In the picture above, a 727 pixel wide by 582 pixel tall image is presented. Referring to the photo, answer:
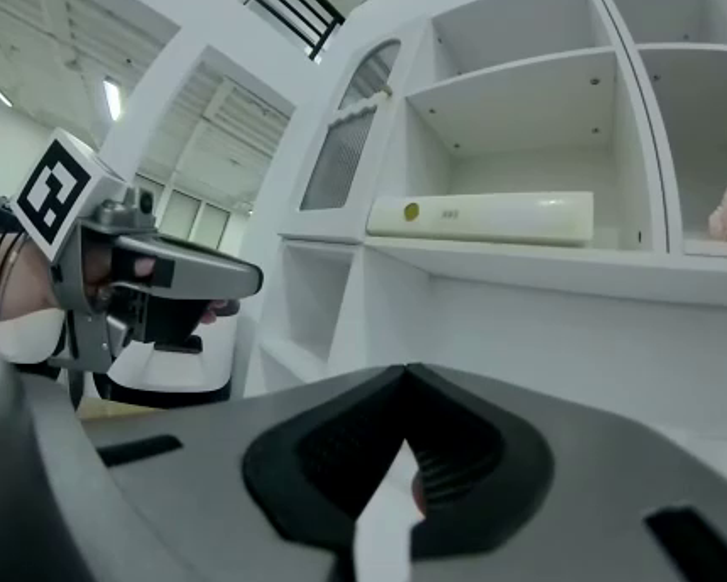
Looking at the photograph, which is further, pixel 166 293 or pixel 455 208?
pixel 455 208

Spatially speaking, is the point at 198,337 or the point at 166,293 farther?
the point at 198,337

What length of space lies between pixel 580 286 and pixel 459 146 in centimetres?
41.8

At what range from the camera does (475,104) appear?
365 millimetres

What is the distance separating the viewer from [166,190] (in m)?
4.815

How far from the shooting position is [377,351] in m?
0.481

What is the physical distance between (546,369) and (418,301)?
0.290 m

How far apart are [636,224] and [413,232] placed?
0.992ft

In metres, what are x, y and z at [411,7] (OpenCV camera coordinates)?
(0.218, -1.634, 0.916)

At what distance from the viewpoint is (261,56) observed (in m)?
1.274

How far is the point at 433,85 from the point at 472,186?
0.251 metres

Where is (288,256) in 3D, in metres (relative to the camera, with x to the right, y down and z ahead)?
(-0.183, -0.080, 0.613)

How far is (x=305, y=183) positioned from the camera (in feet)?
1.887

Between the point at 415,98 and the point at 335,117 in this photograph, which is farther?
the point at 335,117

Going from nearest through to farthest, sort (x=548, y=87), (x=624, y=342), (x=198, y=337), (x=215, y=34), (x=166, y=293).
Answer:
1. (x=166, y=293)
2. (x=548, y=87)
3. (x=624, y=342)
4. (x=198, y=337)
5. (x=215, y=34)

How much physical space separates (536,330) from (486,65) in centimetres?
71.0

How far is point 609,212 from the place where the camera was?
321mm

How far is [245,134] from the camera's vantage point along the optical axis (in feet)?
7.810

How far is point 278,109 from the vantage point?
1650mm

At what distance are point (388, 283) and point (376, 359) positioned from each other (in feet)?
0.470

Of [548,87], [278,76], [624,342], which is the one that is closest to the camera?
[548,87]

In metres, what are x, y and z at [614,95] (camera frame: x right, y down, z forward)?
(0.389, -0.291, 0.206)

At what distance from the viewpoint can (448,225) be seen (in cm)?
30.3
